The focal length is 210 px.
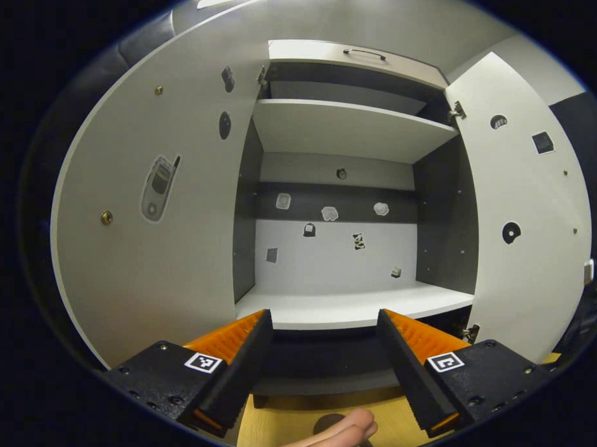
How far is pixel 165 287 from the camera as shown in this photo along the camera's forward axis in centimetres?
12.1

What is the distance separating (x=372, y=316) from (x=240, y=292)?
27.1 cm

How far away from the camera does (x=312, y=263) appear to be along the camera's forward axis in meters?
0.57

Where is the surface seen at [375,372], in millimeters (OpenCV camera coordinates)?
(150, 365, 309)

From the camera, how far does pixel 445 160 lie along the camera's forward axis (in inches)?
16.14

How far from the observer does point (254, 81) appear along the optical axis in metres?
0.28

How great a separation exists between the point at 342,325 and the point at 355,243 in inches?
12.83

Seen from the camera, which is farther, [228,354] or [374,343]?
[374,343]

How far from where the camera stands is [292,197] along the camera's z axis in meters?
0.57

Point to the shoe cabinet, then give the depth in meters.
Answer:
(350, 307), 0.360 meters

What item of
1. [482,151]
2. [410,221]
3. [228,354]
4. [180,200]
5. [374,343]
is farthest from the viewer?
[410,221]

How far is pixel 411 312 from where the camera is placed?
0.28 m

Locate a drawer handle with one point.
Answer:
(363, 53)

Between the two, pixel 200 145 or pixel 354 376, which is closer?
pixel 200 145

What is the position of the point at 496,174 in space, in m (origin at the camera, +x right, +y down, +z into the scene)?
(0.362, -0.107, 0.239)

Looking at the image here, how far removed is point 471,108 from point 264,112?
0.47m

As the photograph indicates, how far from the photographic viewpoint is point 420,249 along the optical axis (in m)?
0.55

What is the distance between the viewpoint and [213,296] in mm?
208

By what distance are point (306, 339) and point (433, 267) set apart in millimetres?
423
